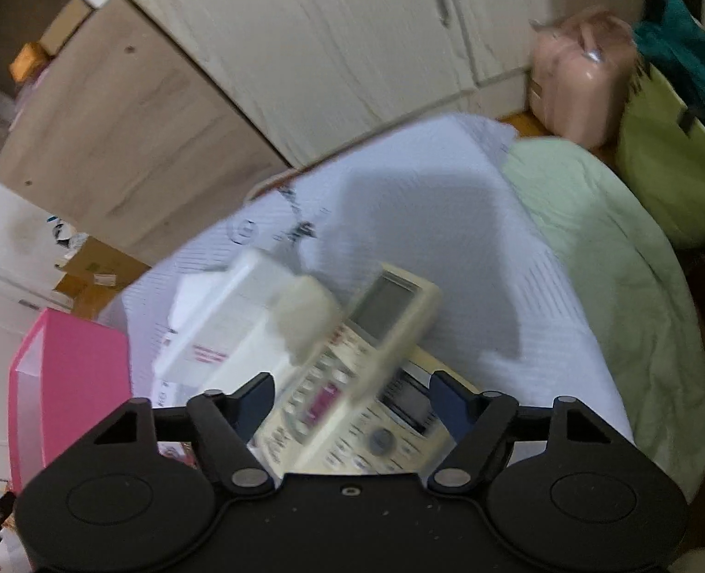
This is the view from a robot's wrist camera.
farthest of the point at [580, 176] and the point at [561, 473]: the point at [580, 176]
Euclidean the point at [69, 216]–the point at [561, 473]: 83.4 centimetres
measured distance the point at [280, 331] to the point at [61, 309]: 162.1 centimetres
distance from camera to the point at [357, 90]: 50.7 centimetres
